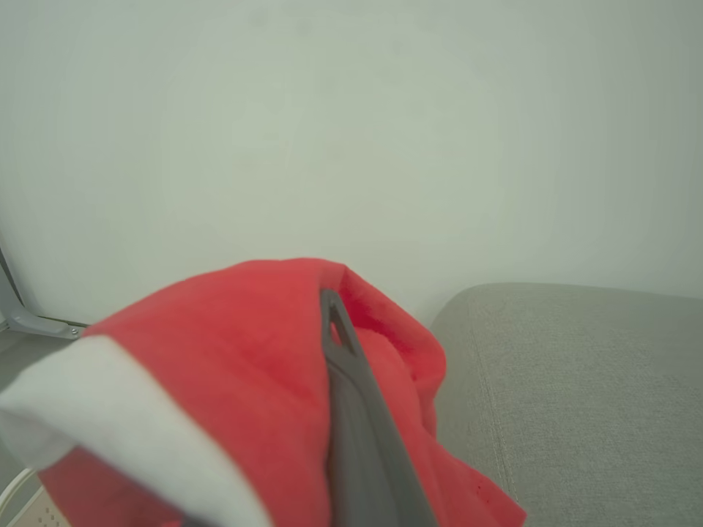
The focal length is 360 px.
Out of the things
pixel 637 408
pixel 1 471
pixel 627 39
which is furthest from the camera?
pixel 1 471

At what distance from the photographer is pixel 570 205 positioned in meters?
0.524

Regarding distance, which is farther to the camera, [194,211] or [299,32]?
[194,211]

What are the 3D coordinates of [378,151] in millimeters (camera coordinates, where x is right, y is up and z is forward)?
(40, 164, 549)

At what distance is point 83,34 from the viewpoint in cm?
55.5

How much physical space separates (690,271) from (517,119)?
0.334 meters

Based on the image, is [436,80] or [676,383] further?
[436,80]

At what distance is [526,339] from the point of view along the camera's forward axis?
1.254 ft

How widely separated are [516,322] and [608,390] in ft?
0.397

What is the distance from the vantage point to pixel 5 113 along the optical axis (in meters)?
0.642

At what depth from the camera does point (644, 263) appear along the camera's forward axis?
0.535 meters

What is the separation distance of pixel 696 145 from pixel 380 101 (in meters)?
0.397

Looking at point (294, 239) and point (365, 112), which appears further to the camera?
point (294, 239)

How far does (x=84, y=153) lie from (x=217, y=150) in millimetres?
280

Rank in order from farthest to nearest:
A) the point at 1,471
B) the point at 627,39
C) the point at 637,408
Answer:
the point at 1,471, the point at 627,39, the point at 637,408

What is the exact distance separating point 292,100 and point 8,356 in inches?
35.80

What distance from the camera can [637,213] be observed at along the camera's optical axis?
510 millimetres

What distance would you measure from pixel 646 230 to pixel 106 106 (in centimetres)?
85.6

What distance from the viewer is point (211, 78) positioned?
1.805ft

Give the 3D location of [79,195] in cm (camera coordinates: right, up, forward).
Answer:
(-53.8, 13.7, 68.5)

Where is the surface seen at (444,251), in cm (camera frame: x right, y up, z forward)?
(14.9, 1.8, 59.0)

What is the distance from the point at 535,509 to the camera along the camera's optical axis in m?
0.232

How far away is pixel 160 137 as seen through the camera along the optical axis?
0.606 metres
